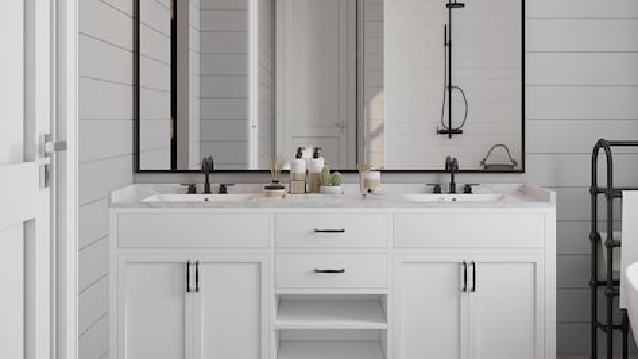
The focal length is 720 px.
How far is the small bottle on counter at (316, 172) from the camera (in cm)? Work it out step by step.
Opposite edges: (318, 147), (314, 193)
Real span ≈ 22.6 cm
Apparent span = √((318 - 314)² + (193 - 147)²) = 46 px
Depth = focal length × real span / apparent span = 720 × 22.6 / 46 = 353.7 cm
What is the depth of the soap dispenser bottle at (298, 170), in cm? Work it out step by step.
Opposite edges: (299, 147), (298, 193)
Real span ≈ 22.6 cm
Apparent span = √((299 - 298)² + (193 - 147)²) = 46 px
Depth = focal length × real span / apparent span = 720 × 22.6 / 46 = 353.7 cm
